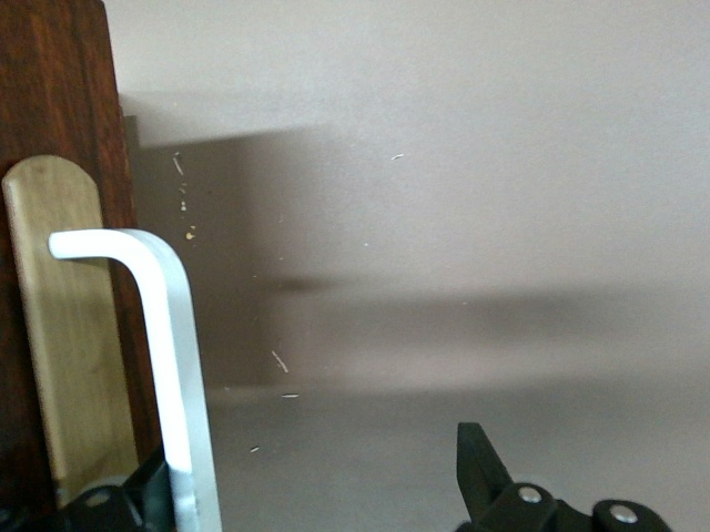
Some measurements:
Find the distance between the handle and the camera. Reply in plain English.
About 4.4 inches from the camera.
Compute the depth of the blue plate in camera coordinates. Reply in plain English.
There isn't a blue plate in this view.
